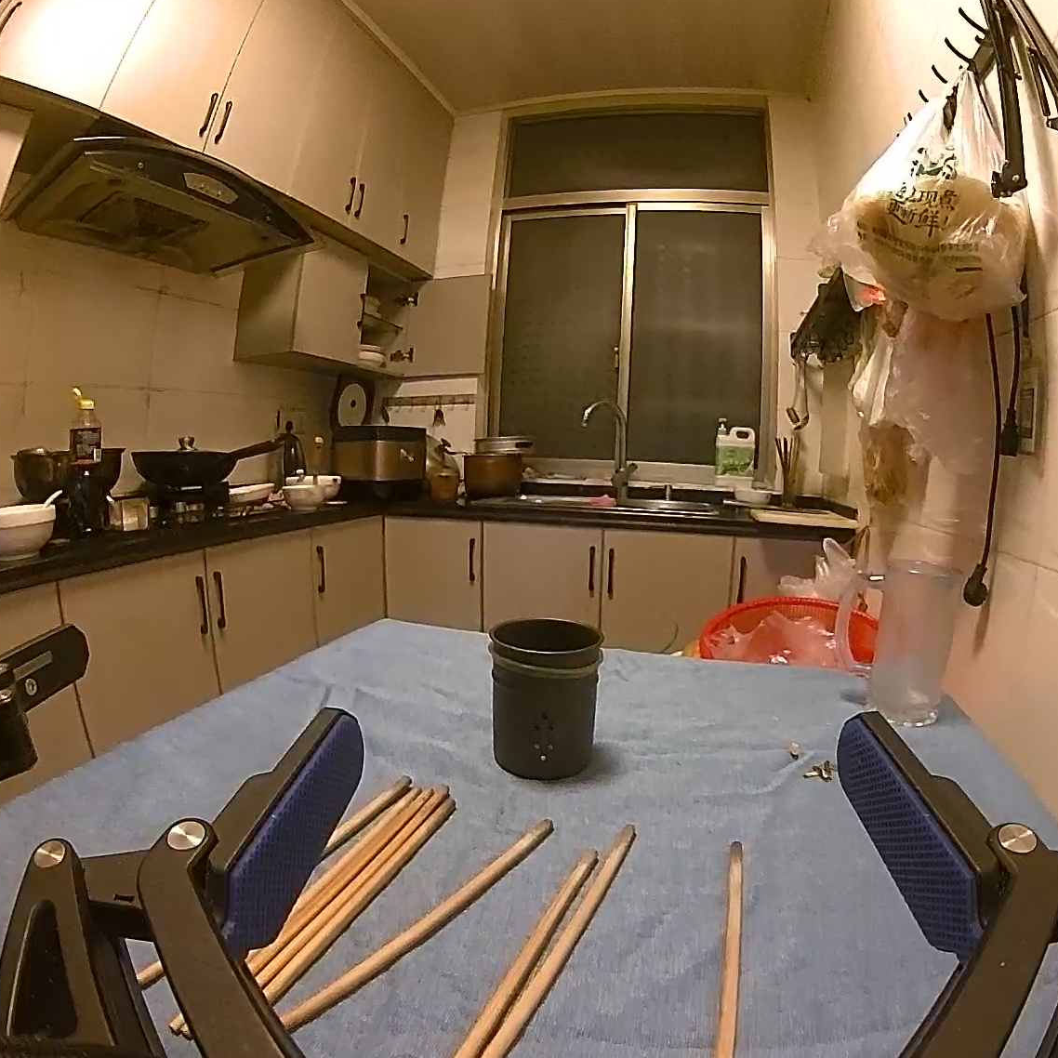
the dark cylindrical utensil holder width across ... 7.3 cm
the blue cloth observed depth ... 24.0 cm
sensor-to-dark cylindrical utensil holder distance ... 37.2 cm
